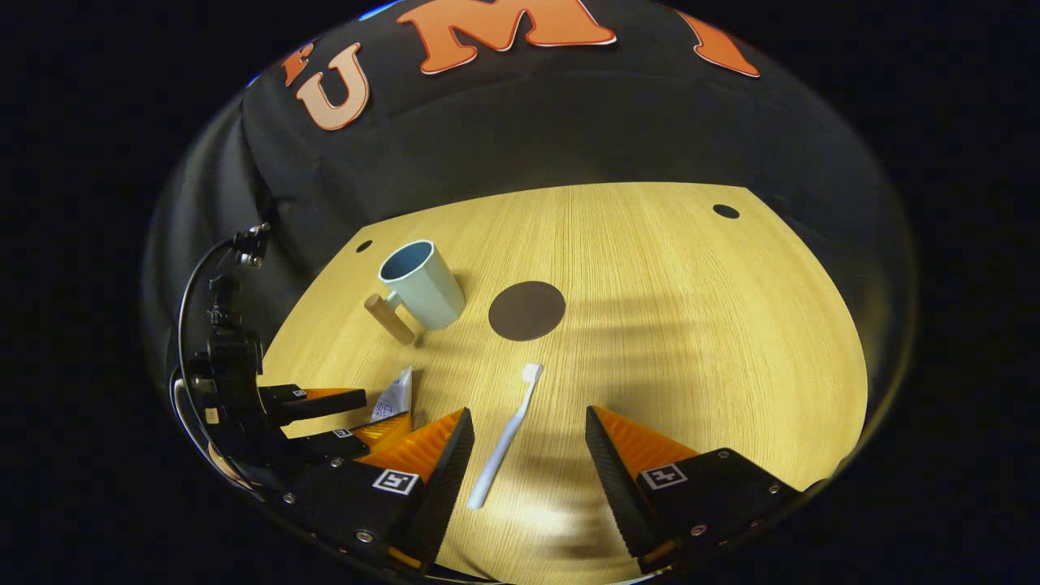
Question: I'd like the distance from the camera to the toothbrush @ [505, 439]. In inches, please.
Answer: 8.1 inches

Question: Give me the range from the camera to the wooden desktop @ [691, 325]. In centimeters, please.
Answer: 24.1 centimeters

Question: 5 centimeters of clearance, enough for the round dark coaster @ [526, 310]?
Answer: no

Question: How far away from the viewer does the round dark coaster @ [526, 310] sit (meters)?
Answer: 0.310 meters

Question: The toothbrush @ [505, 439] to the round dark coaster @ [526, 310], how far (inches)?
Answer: 6.6 inches

